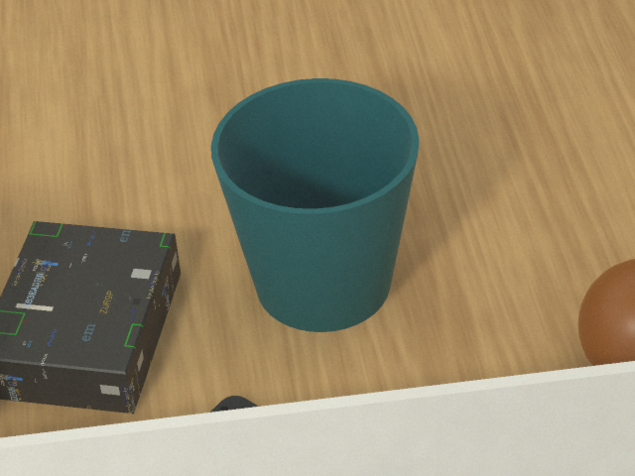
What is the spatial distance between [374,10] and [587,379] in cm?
35.3

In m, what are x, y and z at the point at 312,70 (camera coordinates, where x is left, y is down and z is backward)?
(0.003, -0.088, -0.857)

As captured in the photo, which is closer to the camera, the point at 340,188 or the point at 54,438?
the point at 54,438

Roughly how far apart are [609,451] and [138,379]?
20.2 cm

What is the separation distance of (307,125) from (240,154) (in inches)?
1.39

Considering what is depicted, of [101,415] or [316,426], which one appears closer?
[316,426]

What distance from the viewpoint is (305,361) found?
709 mm

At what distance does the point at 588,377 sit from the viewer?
1.956ft

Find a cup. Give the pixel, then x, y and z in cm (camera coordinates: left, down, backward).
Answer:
(313, 169), at (0.2, -3.1, -74.0)

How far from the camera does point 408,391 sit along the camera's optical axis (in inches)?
23.43

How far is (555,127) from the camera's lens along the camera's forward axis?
81.5 centimetres

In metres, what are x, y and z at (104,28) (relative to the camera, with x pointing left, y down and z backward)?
(0.117, -0.116, -0.893)

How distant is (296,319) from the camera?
717mm

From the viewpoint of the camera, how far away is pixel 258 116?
71.4cm

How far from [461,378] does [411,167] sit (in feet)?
0.317

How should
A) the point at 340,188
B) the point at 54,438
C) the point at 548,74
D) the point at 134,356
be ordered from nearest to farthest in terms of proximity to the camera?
the point at 54,438 → the point at 134,356 → the point at 340,188 → the point at 548,74

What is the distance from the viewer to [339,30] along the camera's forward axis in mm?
882

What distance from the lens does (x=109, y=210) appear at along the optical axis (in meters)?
0.785
